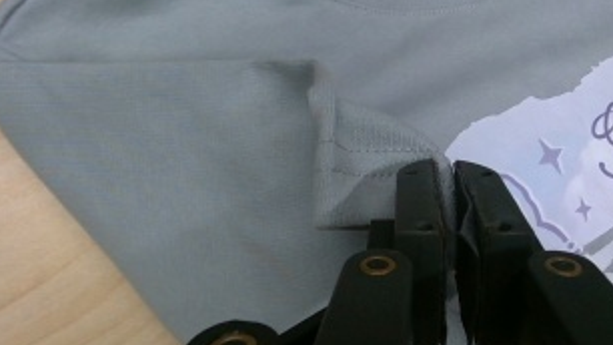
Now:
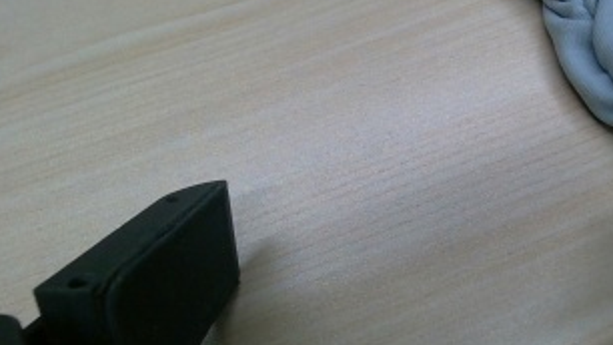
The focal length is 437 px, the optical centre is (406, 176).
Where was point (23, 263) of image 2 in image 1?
out of view
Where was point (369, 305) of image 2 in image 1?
out of view
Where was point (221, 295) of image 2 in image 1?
on the gripper
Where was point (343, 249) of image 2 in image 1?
out of view
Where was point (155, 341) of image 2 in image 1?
on the gripper
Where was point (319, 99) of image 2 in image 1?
out of view
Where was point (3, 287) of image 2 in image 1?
out of view
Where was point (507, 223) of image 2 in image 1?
out of view
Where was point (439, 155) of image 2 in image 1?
out of view
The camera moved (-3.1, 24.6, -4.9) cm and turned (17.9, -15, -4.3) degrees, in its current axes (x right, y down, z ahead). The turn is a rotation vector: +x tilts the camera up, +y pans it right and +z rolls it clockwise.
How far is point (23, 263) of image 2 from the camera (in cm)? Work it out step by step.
Same point in image 1: out of view, so can't triangulate
Depth by eye: about 9.8 cm
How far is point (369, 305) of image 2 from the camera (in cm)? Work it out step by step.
Same point in image 1: out of view, so can't triangulate
Depth by eye: about 9.3 cm
